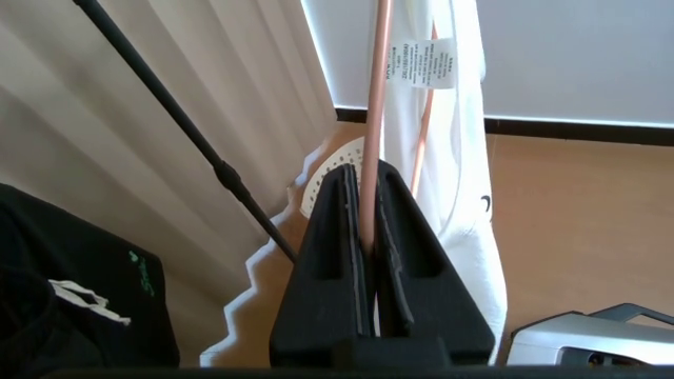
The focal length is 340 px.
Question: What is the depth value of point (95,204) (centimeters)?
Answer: That's 83.2 cm.

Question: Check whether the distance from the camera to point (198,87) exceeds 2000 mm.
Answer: Nope

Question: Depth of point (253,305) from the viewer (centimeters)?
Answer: Roughly 136.0 cm.

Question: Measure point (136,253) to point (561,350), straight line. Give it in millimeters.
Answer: approx 954 mm

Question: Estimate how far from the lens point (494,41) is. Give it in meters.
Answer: Depth: 1.204 m.

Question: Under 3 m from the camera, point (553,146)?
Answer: Yep

